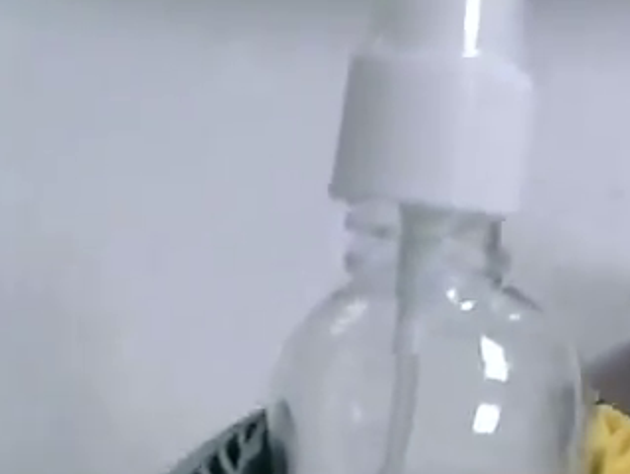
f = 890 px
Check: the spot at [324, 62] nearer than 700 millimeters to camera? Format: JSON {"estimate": true}
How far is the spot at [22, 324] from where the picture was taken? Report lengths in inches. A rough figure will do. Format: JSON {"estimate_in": 11}
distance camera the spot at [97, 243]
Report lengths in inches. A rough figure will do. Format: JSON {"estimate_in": 12}
